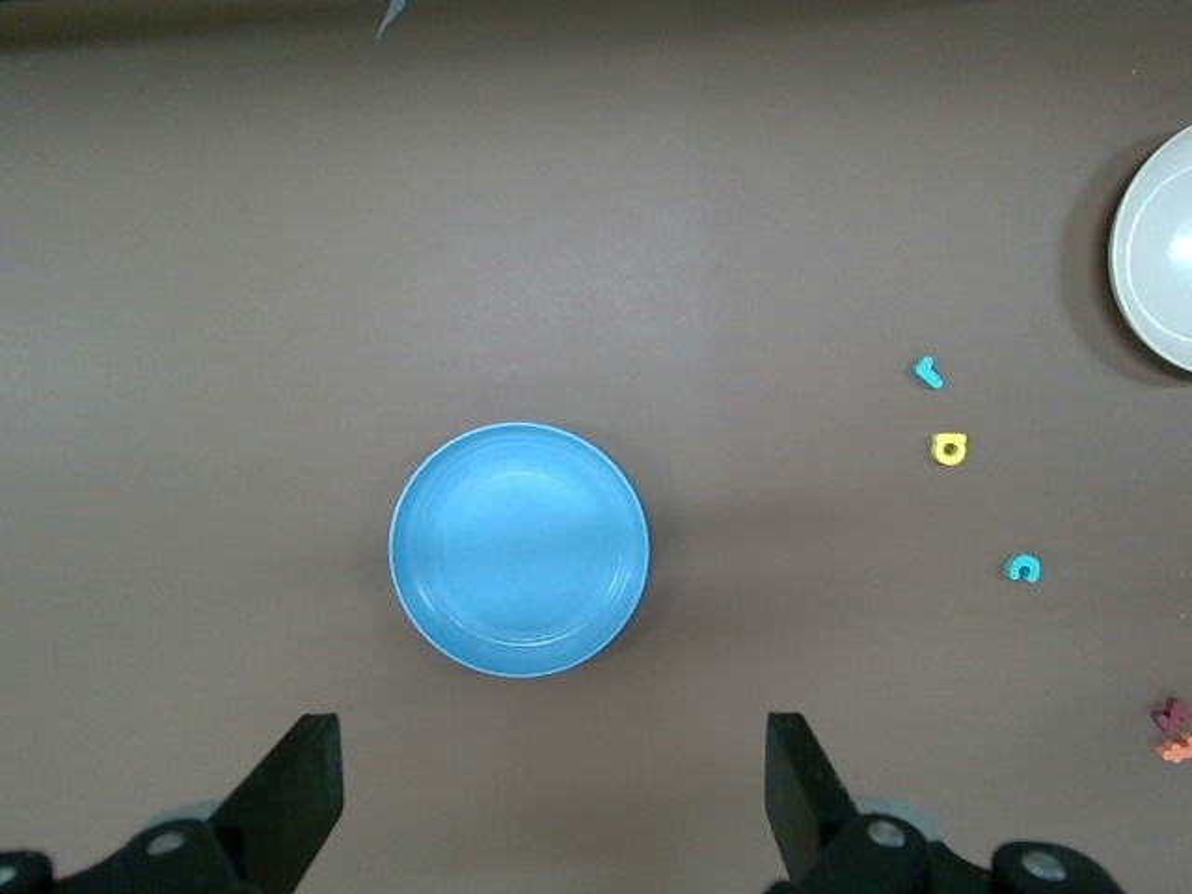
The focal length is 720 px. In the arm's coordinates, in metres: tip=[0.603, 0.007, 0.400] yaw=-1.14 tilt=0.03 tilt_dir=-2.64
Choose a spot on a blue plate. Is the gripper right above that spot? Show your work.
Blue plate: pixel (518, 539)
Spot straight below the gripper: (588, 475)
Gap right in the image ≈ -0.056 m
Gap up in the image ≈ -0.049 m
Image right, in the arm's axes = (cos(yaw), sin(yaw)) = (cos(-1.14), sin(-1.14)) = (0.418, -0.909)
Image up, in the arm's axes = (-sin(yaw), cos(yaw)) = (0.909, 0.418)
Move = gap right × image right + gap up × image up = -0.056 × (0.418, -0.909) + (-0.049) × (0.909, 0.418) = (-0.068, 0.030) m
New position = tip + move = (0.603, 0.007) + (-0.068, 0.030) = (0.535, 0.037) m
Distance to move = √((-0.068)² + 0.030²) = 0.074 m
Lined up (within 0.02 m)? 0.074 ≥ 0.02, so no
